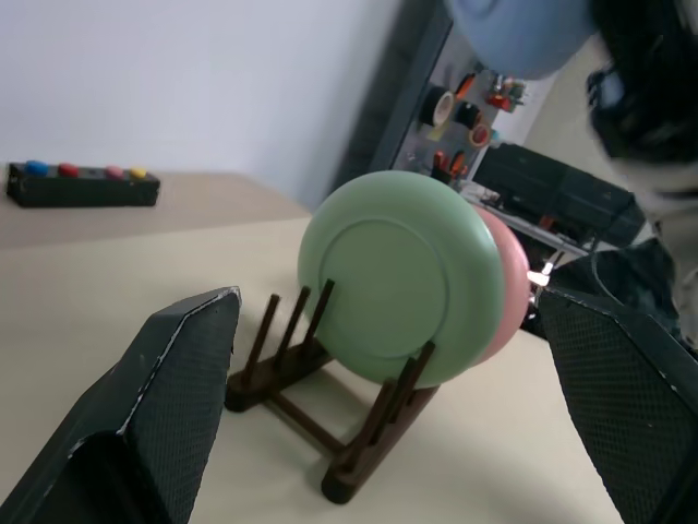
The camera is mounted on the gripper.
Question: Could you check which is nearer to the camera, the point at (x=359, y=483) or the green plate at (x=401, y=275)?
Answer: the point at (x=359, y=483)

Question: Could you check which is nearer to the camera, the point at (x=466, y=325) or the point at (x=8, y=171)?
Answer: the point at (x=466, y=325)

Question: What distance is the point at (x=410, y=383) from the camera at?
Answer: 33.7 cm

